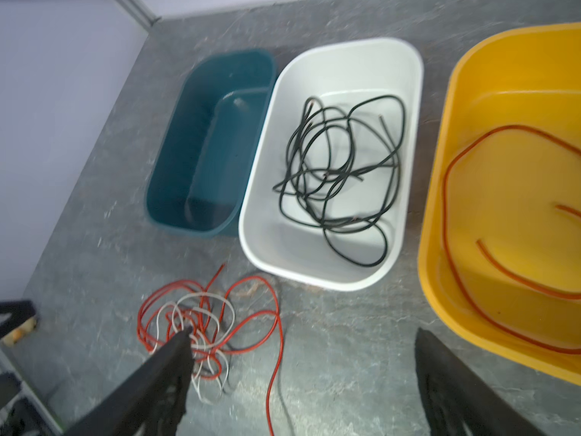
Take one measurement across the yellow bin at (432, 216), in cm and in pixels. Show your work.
Real size ≈ 24.4 cm
Edges: (541, 26), (541, 371)
Size in the image = 371 − 26 = 345 px
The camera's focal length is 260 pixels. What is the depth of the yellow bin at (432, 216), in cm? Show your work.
Distance from the camera = focal length × real size / size in the image = 260 × 24.4 / 345 = 18.4 cm
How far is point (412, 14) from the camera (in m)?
0.344
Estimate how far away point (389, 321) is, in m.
0.251
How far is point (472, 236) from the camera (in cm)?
24.1
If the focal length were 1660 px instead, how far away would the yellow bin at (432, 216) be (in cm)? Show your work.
Distance from the camera = focal length × real size / size in the image = 1660 × 24.4 / 345 = 117.4 cm
